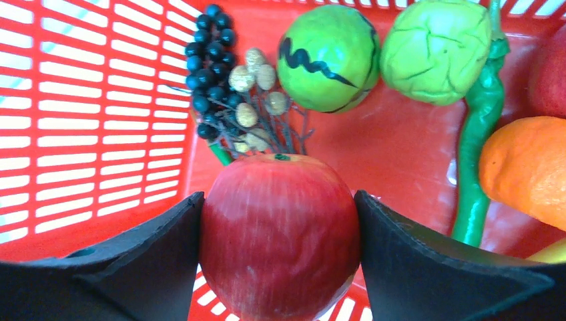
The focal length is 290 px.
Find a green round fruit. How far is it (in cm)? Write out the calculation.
Position in the image: (328, 57)
Edges: (277, 58), (378, 58)
Size in the image = 378 - 277 = 101 px
Real size ~ 7.2 cm
Distance from the camera = focal length * real size / size in the image = 290 * 7.2 / 101 = 20.7 cm
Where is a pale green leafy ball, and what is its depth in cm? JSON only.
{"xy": [437, 50], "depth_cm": 17.0}
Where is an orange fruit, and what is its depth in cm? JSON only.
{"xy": [527, 168], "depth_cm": 15.8}
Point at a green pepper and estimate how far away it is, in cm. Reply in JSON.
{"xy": [476, 134], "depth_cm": 20.7}
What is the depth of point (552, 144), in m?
0.152
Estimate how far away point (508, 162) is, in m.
0.169
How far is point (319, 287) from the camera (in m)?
0.103
